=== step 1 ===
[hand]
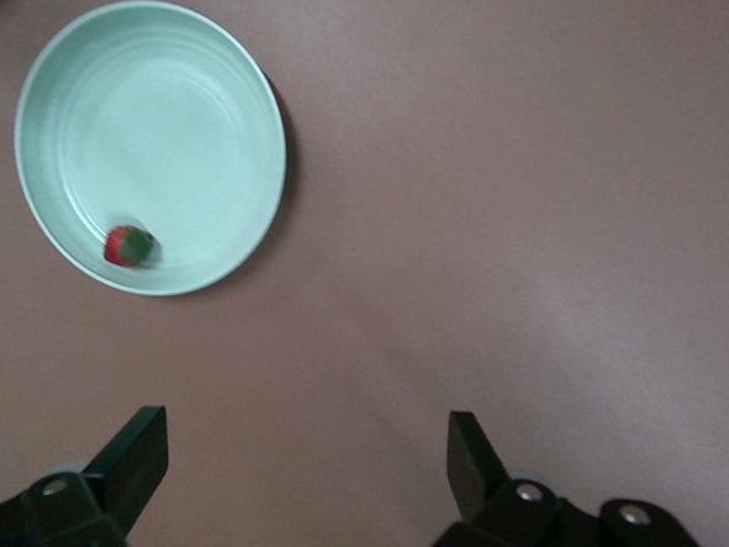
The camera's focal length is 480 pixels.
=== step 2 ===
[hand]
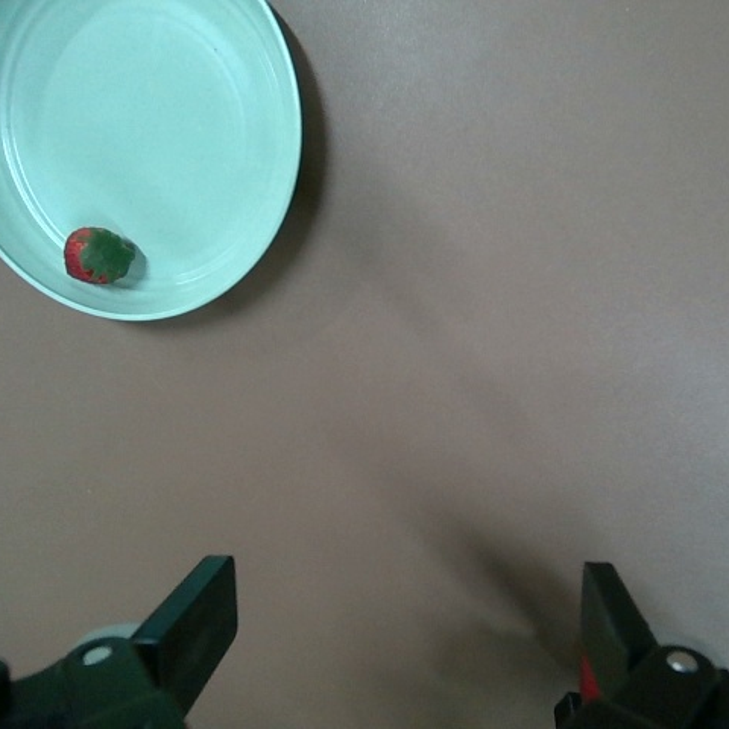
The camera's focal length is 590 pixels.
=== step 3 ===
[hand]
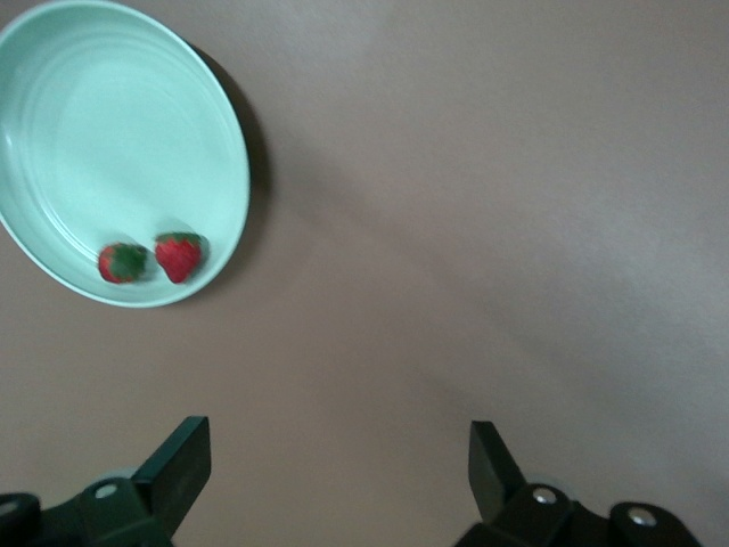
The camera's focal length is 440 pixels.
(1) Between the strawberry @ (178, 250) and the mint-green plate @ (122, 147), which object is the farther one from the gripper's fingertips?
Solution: The mint-green plate
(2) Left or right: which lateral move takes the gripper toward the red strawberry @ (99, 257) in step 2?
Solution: Left
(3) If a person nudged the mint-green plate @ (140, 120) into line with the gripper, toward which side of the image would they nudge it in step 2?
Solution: Right
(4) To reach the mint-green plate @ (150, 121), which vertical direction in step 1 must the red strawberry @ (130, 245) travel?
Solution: Up
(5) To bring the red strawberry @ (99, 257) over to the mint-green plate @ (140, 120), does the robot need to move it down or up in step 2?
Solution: Up
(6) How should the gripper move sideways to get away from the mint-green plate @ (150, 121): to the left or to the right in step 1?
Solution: Right
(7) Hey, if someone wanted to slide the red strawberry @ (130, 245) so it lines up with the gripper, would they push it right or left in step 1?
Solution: Right
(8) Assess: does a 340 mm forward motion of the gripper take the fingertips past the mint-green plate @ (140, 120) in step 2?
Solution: Yep
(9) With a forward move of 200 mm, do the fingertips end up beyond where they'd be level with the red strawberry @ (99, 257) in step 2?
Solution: Yep
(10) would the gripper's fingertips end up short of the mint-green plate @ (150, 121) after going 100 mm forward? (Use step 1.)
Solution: Yep
